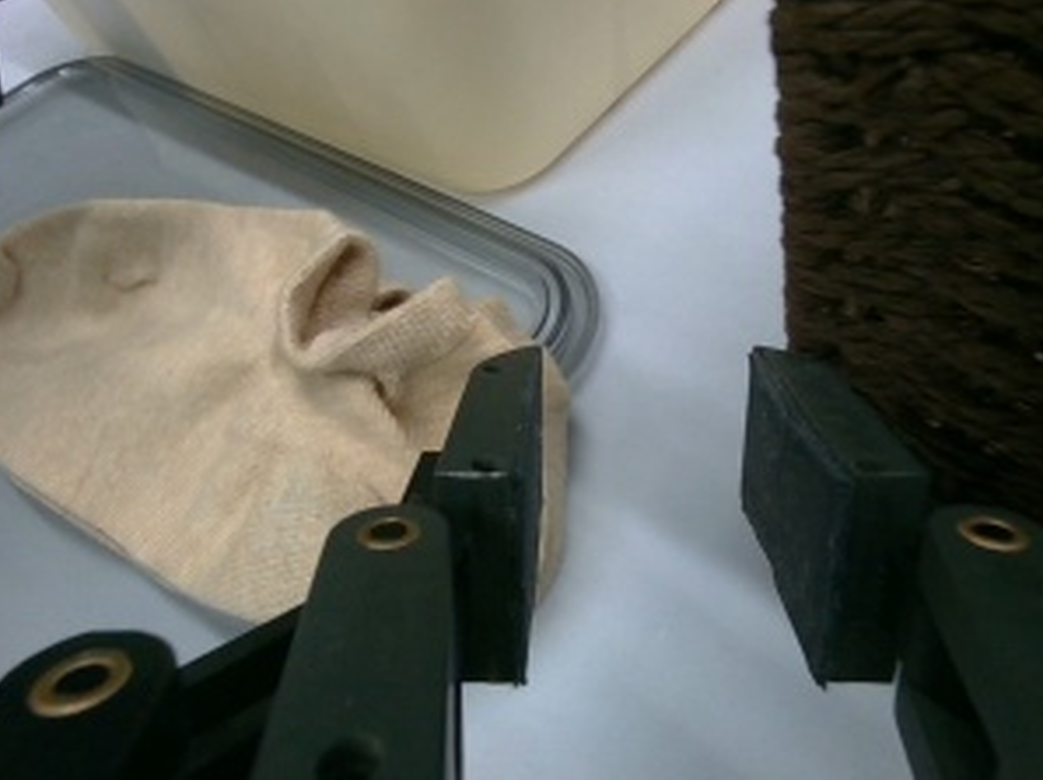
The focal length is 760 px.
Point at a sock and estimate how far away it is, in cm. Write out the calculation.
Location: (197, 376)
Opposite edges: (97, 534), (312, 211)
Span in pixels = √((312 - 97)² + (534 - 211)²) = 388 px
True span ≈ 8.7 cm
Depth = focal length · true span / span in pixels = 760 · 8.7 / 388 = 17.0 cm
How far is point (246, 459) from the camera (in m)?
0.156
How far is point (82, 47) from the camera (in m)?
0.343
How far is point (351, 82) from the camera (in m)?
0.207
